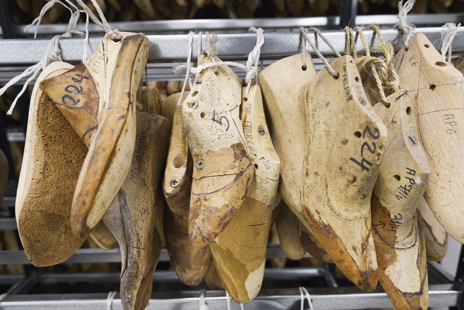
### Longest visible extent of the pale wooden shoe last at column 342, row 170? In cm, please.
around 27.0cm

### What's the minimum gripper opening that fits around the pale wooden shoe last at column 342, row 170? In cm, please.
around 8.8cm

